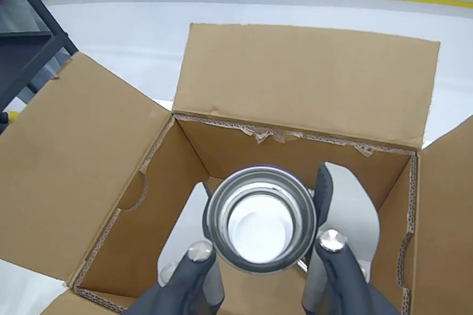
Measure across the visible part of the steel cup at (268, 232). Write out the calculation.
True span ≈ 4.0 cm
Endpoints: (237, 171), (286, 268)
Apparent span = √((286 − 237)² + (268 − 171)²) = 109 px
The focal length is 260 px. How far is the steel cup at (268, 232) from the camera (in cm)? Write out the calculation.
Distance = focal length × true span / apparent span = 260 × 4.0 / 109 = 9.5 cm
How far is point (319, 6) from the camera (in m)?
1.821
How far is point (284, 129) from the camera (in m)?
0.313
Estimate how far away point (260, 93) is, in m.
0.317
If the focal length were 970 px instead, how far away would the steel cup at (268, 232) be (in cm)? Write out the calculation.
Distance = focal length × true span / apparent span = 970 × 4.0 / 109 = 35.6 cm
